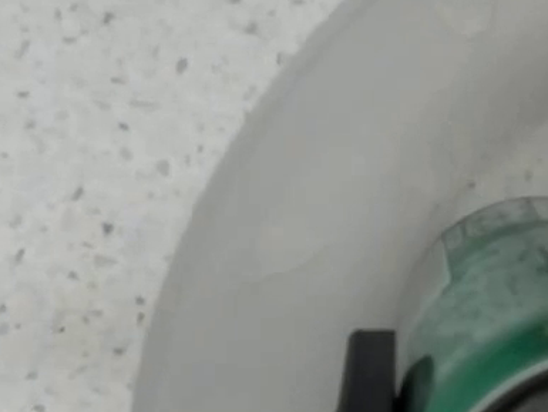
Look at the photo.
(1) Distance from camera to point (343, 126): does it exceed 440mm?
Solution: no
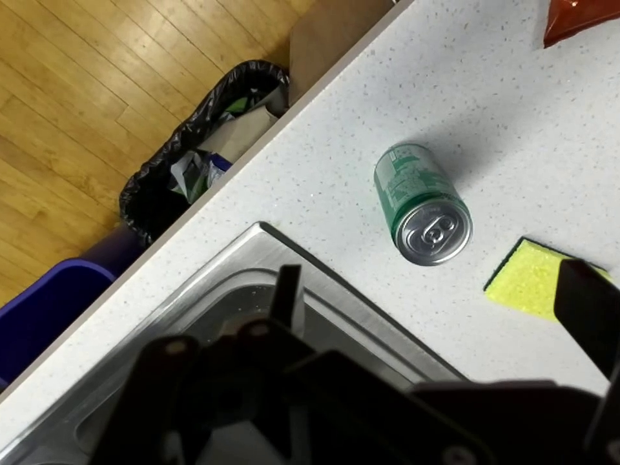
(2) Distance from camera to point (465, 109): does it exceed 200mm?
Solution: yes
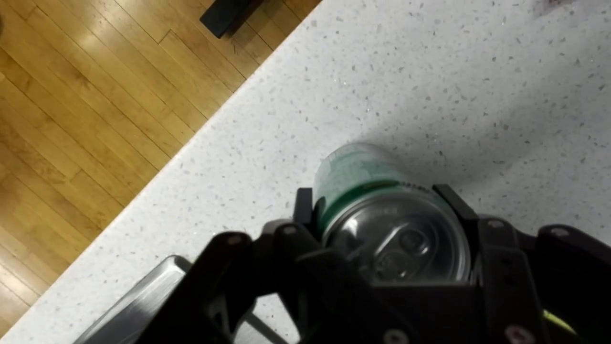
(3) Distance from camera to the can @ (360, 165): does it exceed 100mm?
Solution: yes
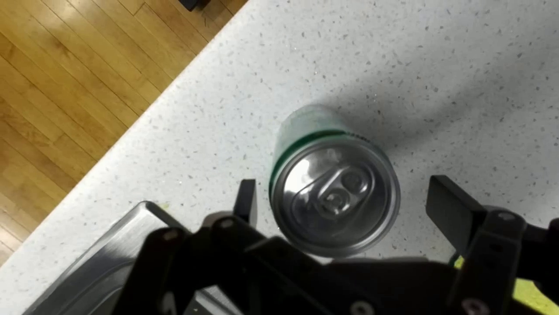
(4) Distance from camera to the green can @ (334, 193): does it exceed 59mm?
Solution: yes
